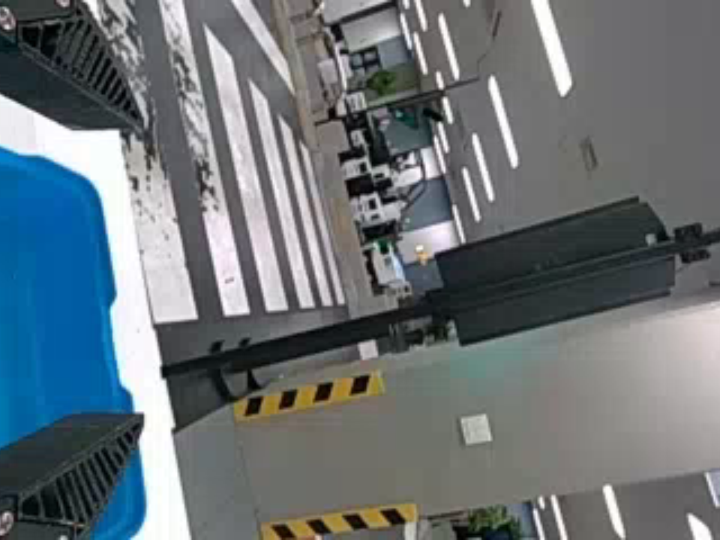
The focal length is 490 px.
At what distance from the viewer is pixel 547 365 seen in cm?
229.6

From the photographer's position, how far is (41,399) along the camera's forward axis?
1.340ft

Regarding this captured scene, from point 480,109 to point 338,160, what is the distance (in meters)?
2.508

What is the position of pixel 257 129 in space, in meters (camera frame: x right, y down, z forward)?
(-0.944, -1.292, 4.414)

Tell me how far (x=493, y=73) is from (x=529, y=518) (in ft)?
20.939

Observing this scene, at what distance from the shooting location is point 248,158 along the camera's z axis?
391.1cm

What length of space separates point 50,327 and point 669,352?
96.46 inches

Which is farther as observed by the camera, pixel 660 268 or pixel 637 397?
pixel 637 397

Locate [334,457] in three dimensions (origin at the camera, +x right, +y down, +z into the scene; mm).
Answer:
(-132, 928, 2408)

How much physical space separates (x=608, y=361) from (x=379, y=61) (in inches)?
315.64

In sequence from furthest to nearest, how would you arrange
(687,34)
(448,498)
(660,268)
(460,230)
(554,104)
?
1. (460,230)
2. (554,104)
3. (687,34)
4. (448,498)
5. (660,268)

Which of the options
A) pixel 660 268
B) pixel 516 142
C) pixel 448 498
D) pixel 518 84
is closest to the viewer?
pixel 660 268

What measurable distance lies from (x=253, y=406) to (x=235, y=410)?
96mm

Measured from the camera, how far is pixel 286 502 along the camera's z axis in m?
2.425

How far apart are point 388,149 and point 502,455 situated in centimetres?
801.9

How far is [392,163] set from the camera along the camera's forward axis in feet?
32.370

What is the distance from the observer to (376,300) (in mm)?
7646

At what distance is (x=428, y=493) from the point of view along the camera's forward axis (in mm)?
2342

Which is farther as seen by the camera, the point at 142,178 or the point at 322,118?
the point at 322,118

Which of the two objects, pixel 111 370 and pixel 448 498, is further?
pixel 448 498

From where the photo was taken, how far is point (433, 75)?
8.840 m

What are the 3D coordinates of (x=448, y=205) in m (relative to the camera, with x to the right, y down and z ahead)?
(1.757, -1.290, 9.967)

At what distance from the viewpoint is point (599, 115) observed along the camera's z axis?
12.868ft
